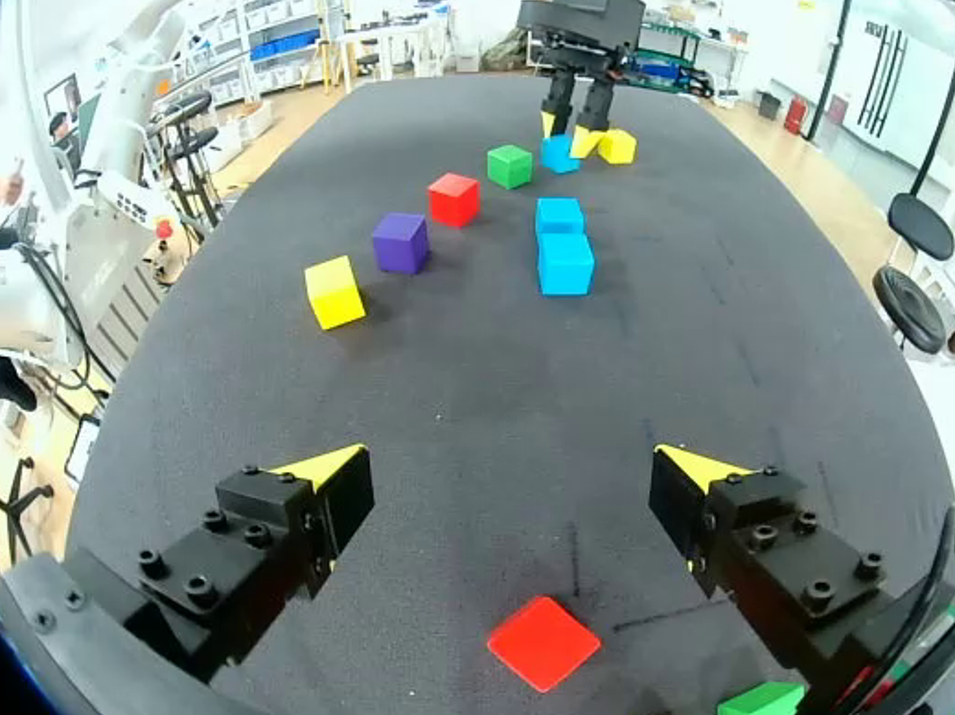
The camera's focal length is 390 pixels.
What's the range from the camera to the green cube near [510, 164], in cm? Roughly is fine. About 33 cm.
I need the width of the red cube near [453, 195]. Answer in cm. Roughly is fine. About 4 cm.
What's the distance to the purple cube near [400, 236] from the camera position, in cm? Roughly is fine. About 24 cm.
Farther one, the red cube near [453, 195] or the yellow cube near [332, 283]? The red cube.
